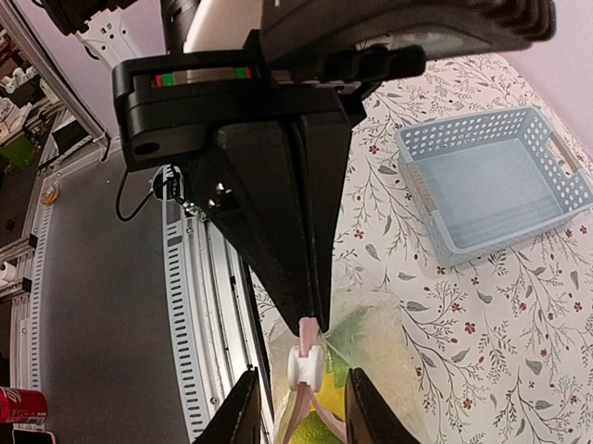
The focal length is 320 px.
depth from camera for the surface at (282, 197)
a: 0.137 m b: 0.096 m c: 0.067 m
b: 0.096 m

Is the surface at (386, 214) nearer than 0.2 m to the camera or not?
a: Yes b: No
b: No

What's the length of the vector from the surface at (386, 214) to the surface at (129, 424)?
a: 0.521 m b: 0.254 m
a: 0.521 m

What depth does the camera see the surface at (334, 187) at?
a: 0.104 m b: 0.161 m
a: 0.104 m

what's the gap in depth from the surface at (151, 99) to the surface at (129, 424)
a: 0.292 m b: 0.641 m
a: 0.292 m

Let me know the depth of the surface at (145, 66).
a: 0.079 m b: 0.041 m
a: 0.079 m

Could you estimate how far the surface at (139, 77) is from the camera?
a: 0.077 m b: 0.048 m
a: 0.077 m

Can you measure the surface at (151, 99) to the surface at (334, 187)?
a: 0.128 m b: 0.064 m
b: 0.064 m

